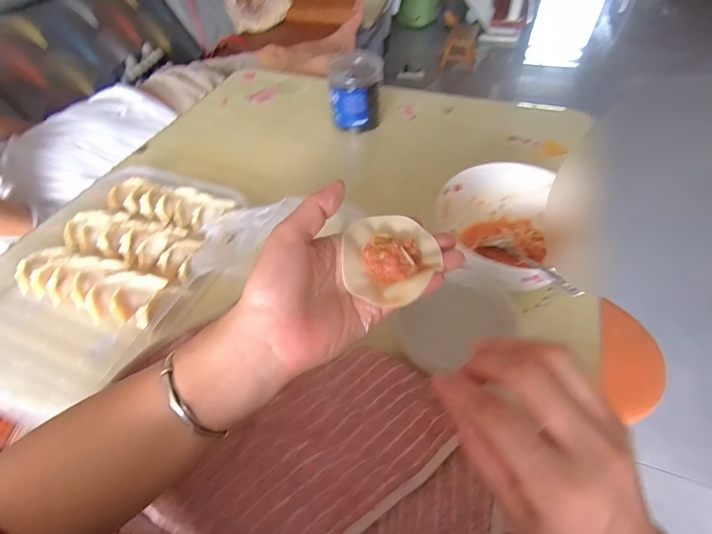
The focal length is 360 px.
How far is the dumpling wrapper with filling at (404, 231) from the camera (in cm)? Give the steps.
Edges: (341, 262), (443, 262)
Physical span: about 7.4 cm
Span in the image = 443 - 341 = 102 px
Depth = focal length * physical span / span in the image = 360 * 7.4 / 102 = 26.1 cm
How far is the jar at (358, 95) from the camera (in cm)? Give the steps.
Edges: (355, 49), (355, 131)
Physical span: about 13.5 cm
Span in the image = 131 - 49 = 82 px
Depth = focal length * physical span / span in the image = 360 * 13.5 / 82 = 59.3 cm
